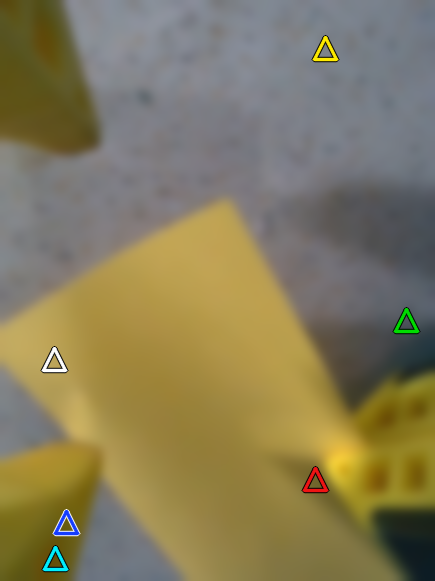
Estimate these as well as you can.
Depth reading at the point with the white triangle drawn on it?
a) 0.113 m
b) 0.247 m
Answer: a)
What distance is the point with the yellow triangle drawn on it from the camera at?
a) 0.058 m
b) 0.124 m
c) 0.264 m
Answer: b)
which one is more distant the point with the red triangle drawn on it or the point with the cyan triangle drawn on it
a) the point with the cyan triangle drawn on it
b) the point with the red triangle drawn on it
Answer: b)
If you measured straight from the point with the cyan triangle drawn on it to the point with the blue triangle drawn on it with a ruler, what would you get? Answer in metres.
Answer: 0.008 m
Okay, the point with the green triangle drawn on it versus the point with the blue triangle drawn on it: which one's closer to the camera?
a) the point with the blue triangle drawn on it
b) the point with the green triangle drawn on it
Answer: a)
